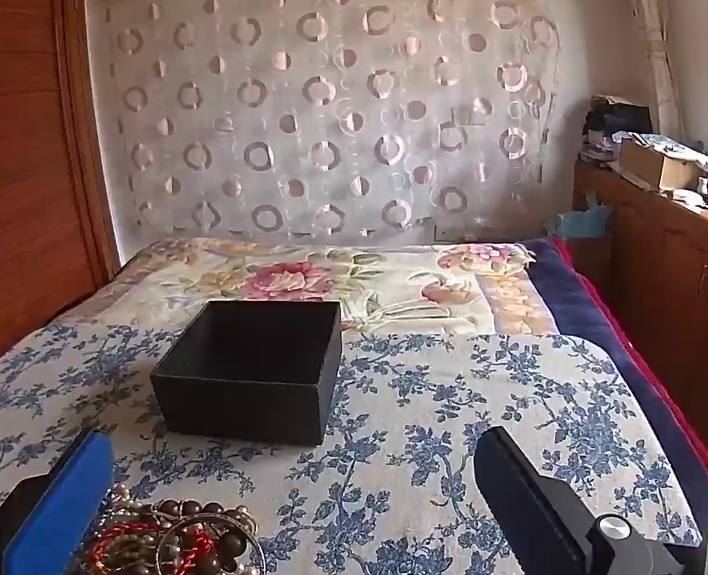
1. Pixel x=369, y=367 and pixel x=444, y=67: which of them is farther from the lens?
pixel x=444, y=67
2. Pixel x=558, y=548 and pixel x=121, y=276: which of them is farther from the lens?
pixel x=121, y=276
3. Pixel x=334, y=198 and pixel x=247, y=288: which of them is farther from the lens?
pixel x=334, y=198
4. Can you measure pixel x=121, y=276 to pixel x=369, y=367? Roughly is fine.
1.2 m
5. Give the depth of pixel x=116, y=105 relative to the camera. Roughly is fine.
2.0 m
